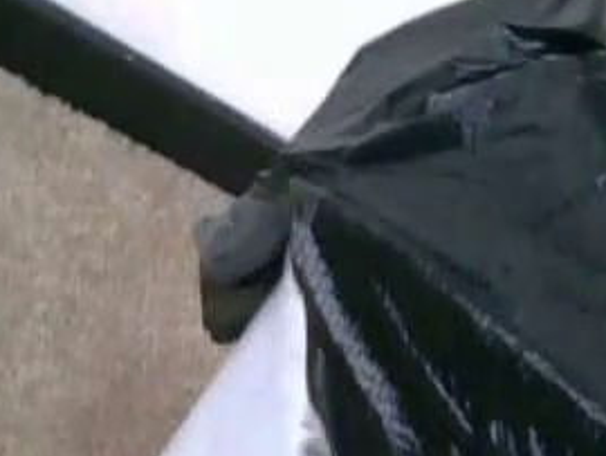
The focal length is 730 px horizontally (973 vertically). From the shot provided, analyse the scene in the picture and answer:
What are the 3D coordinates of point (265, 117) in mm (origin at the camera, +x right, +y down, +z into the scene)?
(-29, -59, 531)

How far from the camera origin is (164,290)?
19.35 inches

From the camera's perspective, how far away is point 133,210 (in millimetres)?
503

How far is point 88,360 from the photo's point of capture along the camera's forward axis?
431 millimetres

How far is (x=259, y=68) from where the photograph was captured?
0.500m

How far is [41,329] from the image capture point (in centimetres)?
41.9

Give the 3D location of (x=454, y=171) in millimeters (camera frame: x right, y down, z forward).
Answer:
(27, -7, 138)

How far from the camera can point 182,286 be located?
1.647ft

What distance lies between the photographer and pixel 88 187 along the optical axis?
48.5cm

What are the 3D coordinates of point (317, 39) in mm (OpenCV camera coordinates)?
(7, -92, 488)

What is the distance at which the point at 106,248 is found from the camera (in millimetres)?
475

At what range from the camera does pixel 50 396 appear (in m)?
0.404
